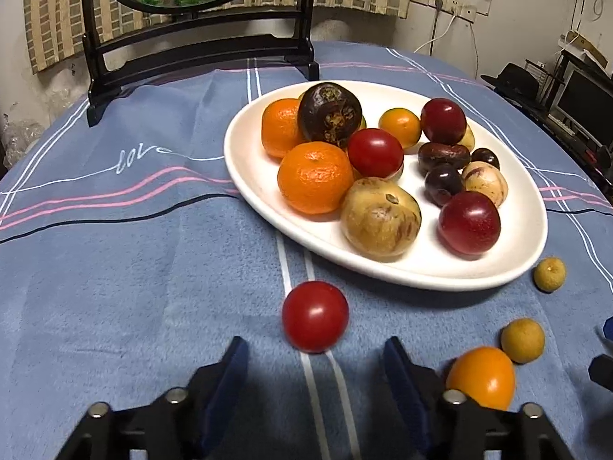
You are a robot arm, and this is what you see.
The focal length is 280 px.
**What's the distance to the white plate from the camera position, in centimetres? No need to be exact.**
13

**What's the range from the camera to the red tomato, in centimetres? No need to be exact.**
12

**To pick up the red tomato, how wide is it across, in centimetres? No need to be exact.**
3

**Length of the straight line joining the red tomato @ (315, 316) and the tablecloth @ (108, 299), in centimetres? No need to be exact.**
12

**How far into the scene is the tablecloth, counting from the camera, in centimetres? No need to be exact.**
13

